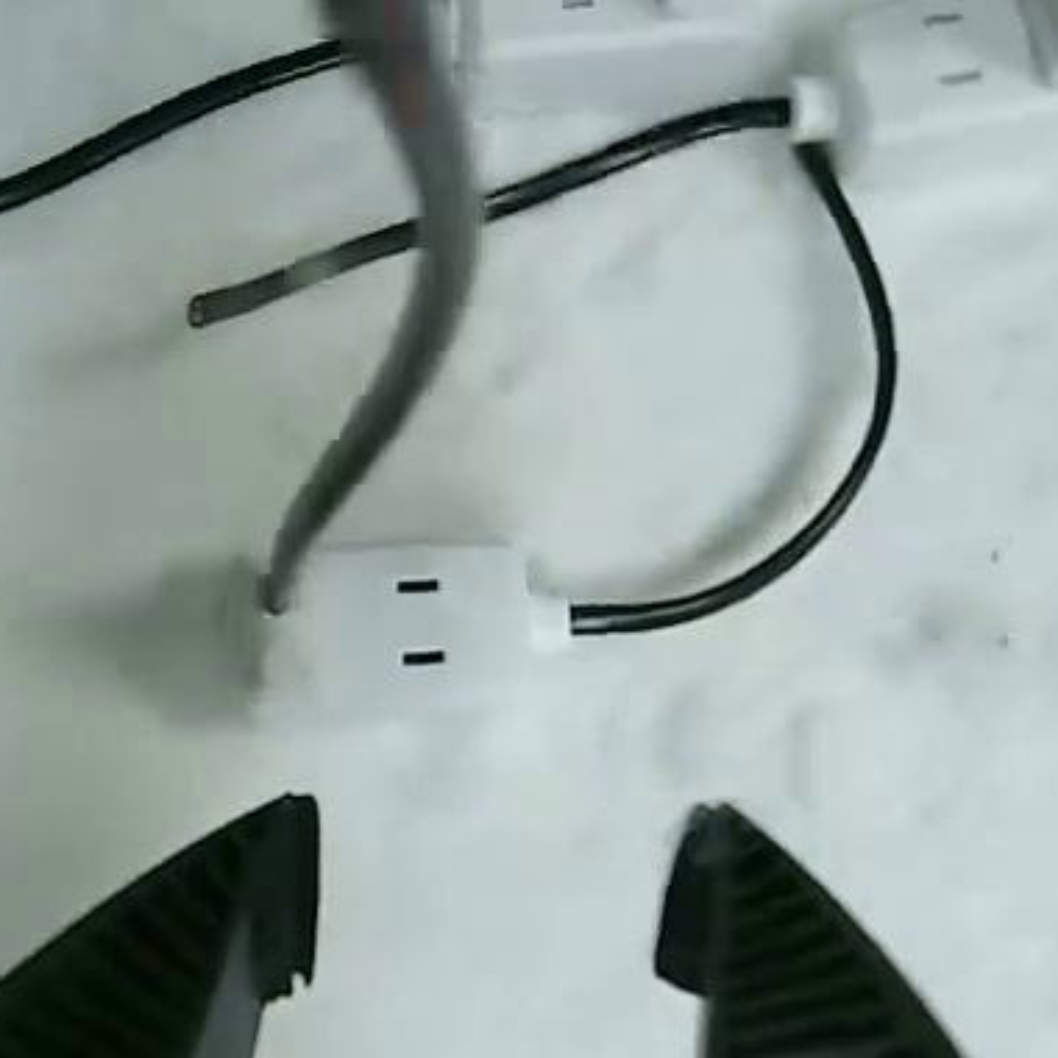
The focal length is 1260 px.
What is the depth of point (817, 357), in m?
0.233
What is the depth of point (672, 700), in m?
0.222
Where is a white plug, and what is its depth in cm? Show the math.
Position in the image: (393, 627)
Opposite edges: (262, 636), (565, 620)
Apparent size = sqrt((565 - 262)^2 + (636 - 620)^2) = 303 px
True size: about 5.3 cm
Distance from the camera = focal length * true size / apparent size = 1260 * 5.3 / 303 = 22.0 cm
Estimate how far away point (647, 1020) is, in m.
0.212
